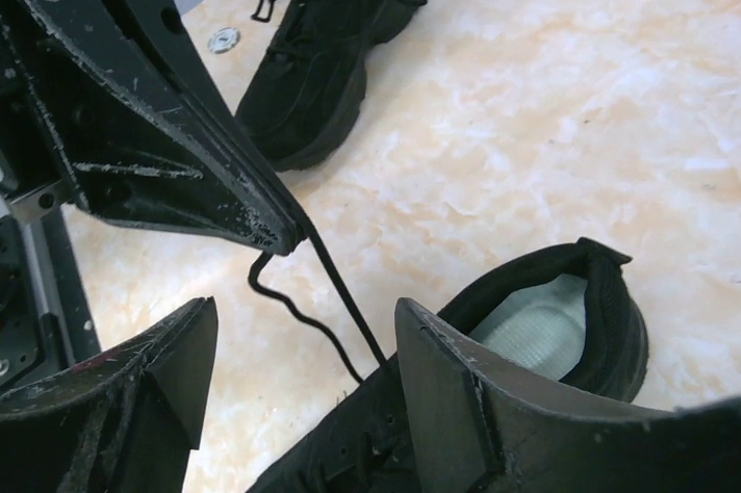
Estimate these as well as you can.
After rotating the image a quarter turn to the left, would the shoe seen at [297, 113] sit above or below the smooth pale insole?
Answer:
below
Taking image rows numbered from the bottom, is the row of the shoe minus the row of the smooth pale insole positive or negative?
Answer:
positive
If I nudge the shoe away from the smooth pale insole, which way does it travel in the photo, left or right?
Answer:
left
